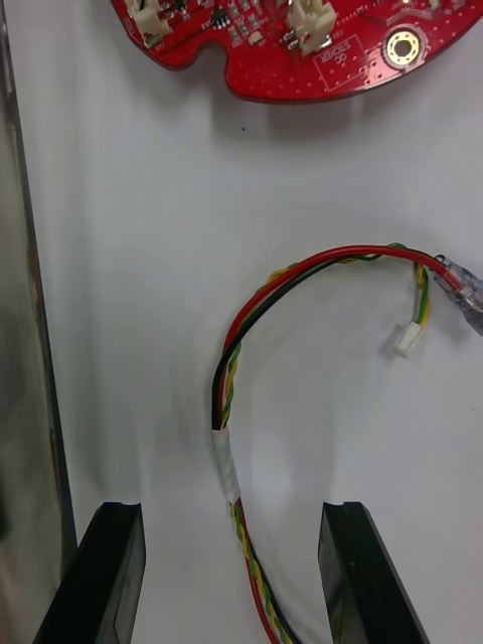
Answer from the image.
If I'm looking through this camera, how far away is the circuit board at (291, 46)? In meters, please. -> 0.075 meters
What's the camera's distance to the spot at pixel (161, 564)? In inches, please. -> 4.7 inches
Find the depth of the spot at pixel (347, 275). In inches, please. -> 3.9 inches
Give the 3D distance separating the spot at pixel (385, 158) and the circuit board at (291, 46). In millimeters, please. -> 34 millimeters
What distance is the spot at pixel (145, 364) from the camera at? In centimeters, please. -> 10.4 centimeters
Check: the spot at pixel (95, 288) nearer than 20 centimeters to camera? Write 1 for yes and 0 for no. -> 1
